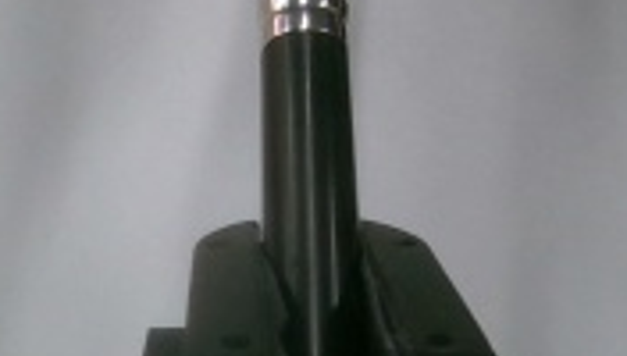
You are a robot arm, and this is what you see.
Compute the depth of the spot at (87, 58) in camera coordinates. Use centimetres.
19.8 cm
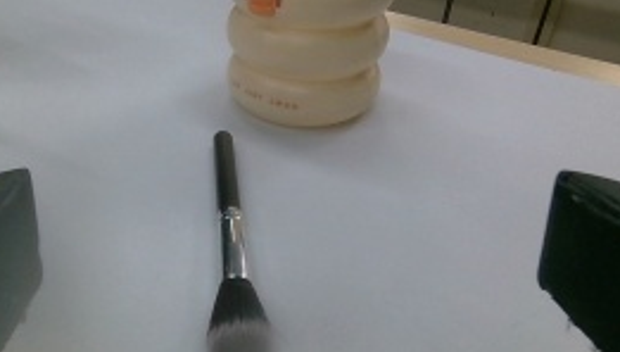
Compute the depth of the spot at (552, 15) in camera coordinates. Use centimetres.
142.2 cm
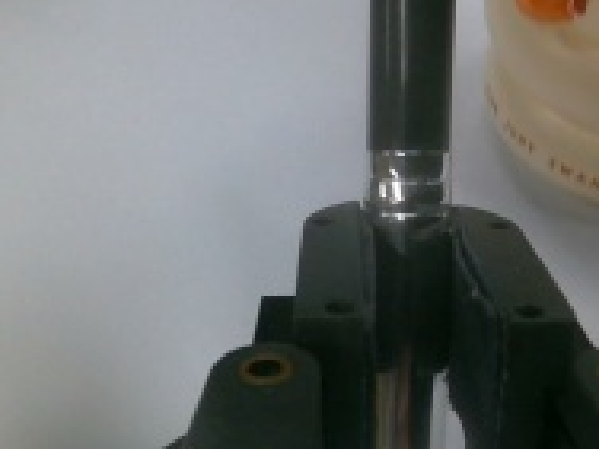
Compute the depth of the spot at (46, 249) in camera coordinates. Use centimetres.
25.6 cm
